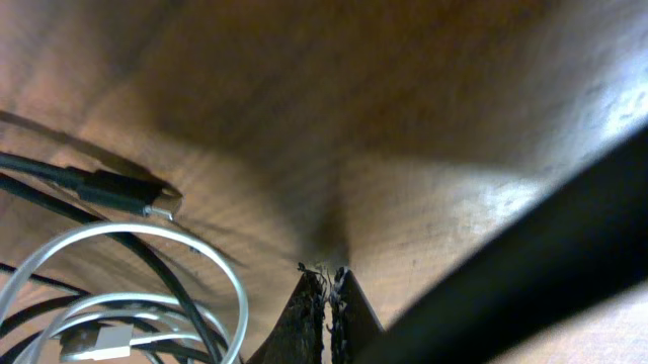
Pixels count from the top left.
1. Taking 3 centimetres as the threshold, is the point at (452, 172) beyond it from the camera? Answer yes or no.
yes
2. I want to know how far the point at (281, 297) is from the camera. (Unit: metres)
0.128 metres or so.
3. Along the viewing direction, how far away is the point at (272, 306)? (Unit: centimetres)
Roughly 13.8 centimetres.
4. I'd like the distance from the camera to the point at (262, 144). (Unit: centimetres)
I'd say 7.1 centimetres.
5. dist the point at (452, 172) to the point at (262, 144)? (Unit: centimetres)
About 3.9 centimetres.
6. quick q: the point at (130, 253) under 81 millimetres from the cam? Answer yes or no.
no
